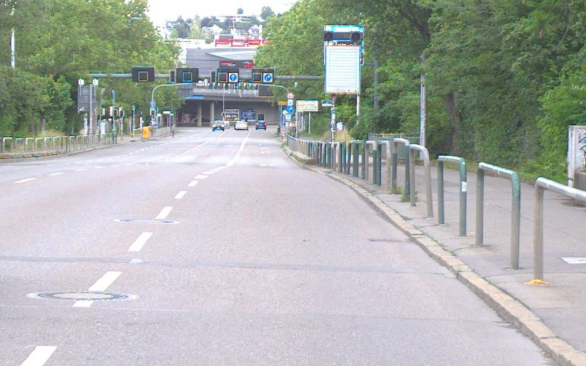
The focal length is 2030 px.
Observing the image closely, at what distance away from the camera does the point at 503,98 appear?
6290 centimetres

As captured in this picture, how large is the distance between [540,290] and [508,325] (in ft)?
5.76

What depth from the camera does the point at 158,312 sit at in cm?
1476

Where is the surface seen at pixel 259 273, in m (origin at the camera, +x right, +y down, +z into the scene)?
(-0.31, 0.82, 18.61)

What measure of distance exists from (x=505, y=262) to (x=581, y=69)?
85.1 ft

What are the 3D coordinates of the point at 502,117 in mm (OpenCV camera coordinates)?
(6779, -2110, 65492)

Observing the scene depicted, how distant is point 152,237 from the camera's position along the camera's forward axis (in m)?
22.9

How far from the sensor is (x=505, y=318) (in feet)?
50.0

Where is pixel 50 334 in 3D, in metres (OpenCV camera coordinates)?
(-1.58, 0.98, 13.25)

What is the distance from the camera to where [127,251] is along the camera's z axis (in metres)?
20.6

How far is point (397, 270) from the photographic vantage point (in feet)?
63.4

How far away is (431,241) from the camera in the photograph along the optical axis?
2329cm

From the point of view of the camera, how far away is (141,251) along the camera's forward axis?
2070 cm

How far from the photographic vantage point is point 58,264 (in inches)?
741
